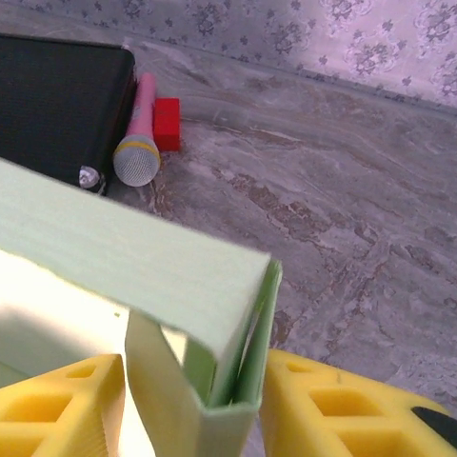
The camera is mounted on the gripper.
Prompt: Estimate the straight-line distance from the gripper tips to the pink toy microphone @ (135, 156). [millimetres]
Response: 321 mm

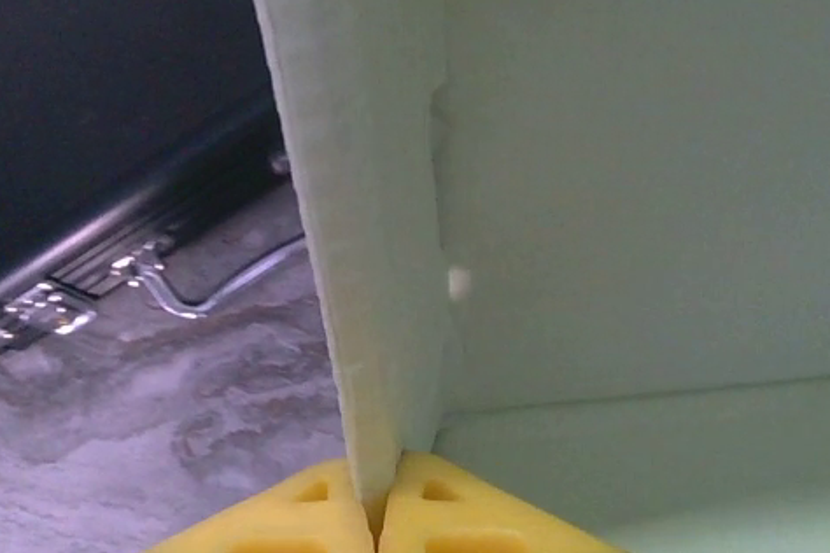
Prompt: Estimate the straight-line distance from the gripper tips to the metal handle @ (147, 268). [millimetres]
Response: 257 mm

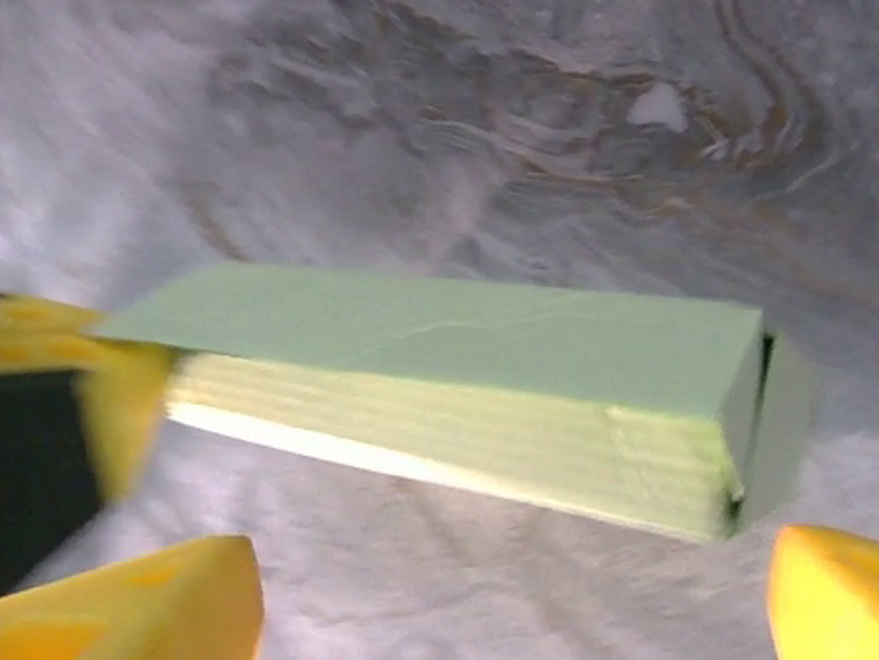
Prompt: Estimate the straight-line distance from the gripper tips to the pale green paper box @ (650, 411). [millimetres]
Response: 37 mm

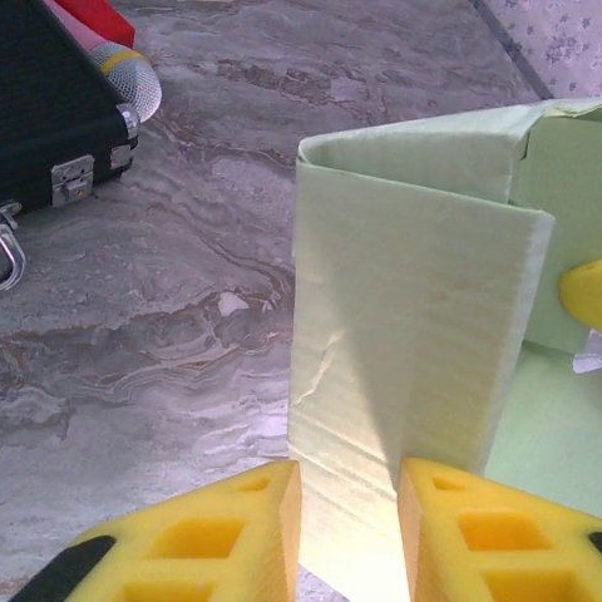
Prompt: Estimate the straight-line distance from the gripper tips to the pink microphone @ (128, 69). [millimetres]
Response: 350 mm

